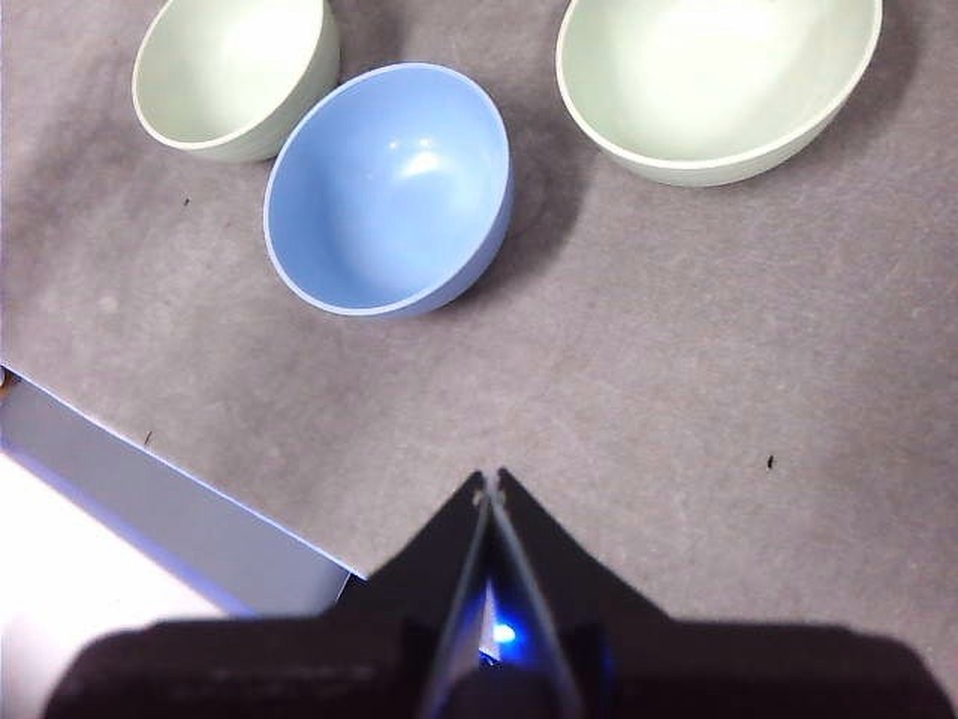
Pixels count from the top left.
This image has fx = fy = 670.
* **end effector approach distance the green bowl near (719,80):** 261mm
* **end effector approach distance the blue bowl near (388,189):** 287mm
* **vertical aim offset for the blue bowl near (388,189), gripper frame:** Up: 21mm
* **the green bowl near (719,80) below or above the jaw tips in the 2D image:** Above
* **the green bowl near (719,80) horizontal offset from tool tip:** Right: 118mm
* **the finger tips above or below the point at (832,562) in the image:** Above
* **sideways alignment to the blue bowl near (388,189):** Left: 59mm
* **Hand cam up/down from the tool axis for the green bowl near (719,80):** Up
